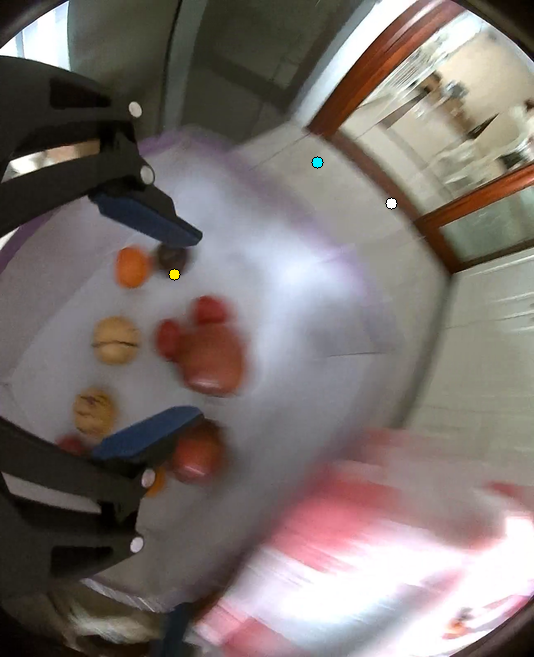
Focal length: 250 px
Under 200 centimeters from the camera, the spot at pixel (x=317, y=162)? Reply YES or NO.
YES.

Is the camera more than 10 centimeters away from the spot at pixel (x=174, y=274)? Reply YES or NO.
YES.

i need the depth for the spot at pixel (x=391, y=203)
Around 106.3 centimeters.

